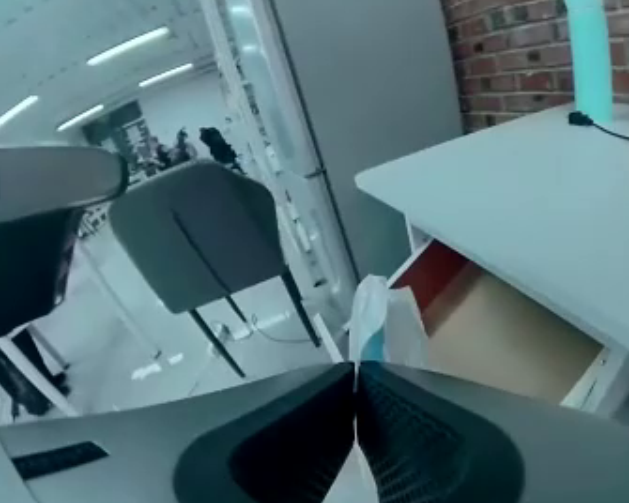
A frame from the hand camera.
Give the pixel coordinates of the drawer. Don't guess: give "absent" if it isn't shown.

[509, 331]

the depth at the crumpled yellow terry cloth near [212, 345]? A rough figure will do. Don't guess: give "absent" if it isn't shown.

absent

